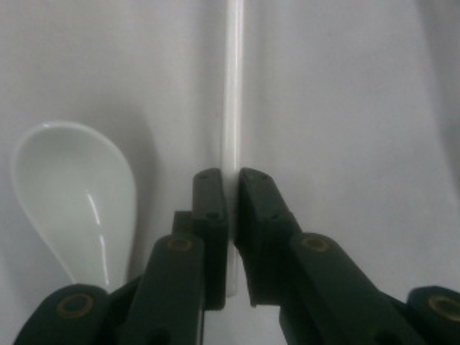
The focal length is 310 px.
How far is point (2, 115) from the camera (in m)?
0.12
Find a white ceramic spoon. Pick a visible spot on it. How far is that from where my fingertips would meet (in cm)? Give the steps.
Where the fingertips would meet: at (227, 191), depth ~ 11.2 cm
White ceramic spoon: at (72, 174), depth ~ 11.1 cm
Ahead = object depth - fingertip depth = 11.1 - 11.2 = -0.1 cm
Right of the fingertips ~ -5.5 cm
Down from the fingertips ~ -0.6 cm
Straight-line distance = sqrt(ahead**2 + right**2 + down**2) = sqrt((-0.1)**2 + (-5.5)**2 + (-0.6)**2) = 5.5 cm
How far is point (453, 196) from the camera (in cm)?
13.4
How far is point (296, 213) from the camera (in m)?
0.13
